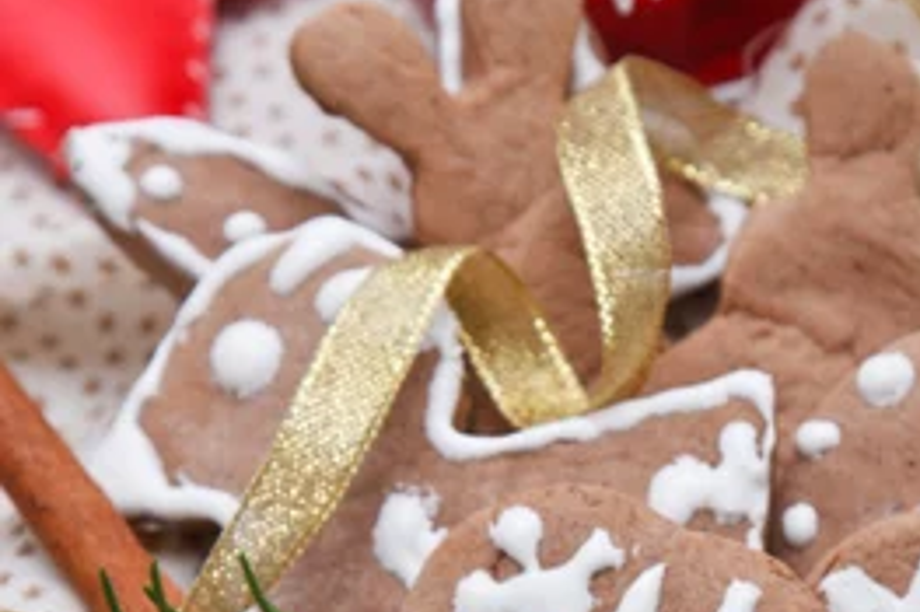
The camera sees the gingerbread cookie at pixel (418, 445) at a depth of 557 millimetres.
